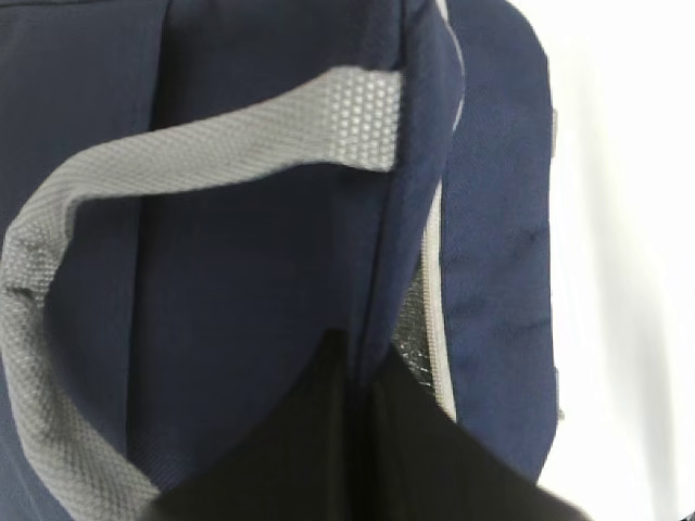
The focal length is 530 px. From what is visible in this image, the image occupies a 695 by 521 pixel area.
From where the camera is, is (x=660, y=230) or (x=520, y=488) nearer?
(x=520, y=488)

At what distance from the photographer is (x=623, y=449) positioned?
0.475m

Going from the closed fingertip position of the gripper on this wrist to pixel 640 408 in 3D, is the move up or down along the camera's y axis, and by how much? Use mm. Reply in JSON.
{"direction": "down", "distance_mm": 118}

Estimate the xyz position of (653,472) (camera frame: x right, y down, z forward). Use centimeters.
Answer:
(28.2, 21.3, 49.7)

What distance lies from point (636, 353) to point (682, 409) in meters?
0.095

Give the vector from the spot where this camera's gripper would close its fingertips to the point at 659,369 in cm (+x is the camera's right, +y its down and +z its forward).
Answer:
(28.6, 8.5, 37.7)

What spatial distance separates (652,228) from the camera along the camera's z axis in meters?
0.488

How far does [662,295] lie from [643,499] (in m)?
0.188

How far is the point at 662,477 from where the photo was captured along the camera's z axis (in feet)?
1.660

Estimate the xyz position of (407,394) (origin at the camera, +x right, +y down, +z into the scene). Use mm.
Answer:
(10, 25, 89)

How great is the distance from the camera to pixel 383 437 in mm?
77

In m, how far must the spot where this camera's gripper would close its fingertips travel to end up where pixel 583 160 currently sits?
0.403

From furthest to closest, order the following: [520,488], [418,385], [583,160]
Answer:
1. [583,160]
2. [418,385]
3. [520,488]

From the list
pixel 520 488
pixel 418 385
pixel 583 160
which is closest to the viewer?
pixel 520 488

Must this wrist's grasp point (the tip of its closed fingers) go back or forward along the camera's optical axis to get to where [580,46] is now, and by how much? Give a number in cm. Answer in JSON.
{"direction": "forward", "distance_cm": 33.7}

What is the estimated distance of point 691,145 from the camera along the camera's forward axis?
0.520 meters

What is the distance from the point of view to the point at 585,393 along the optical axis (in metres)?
0.448

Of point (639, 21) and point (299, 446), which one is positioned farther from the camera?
point (639, 21)

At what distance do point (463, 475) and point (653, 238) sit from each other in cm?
50.1

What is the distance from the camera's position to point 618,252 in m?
0.469

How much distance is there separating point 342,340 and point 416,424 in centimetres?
3.4

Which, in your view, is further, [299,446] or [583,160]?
[583,160]

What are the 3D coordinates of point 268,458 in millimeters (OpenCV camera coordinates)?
(-10, 27, 68)

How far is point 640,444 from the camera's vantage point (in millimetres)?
487

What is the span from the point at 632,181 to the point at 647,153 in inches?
1.41

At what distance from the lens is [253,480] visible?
0.062 metres

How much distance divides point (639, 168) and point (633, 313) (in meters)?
0.129
